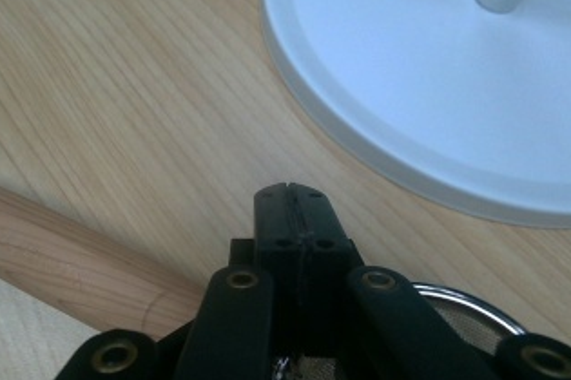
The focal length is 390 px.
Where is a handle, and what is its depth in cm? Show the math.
Location: (55, 259)
Edge pixels: (13, 282), (49, 211)
Size in pixels = sqrt((49 - 13)**2 + (282 - 211)**2) = 80 px
True size ~ 2.2 cm
Distance = focal length * true size / size in pixels = 390 * 2.2 / 80 = 10.7 cm
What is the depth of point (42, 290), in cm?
10.7
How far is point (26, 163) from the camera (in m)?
0.14
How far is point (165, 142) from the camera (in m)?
0.14
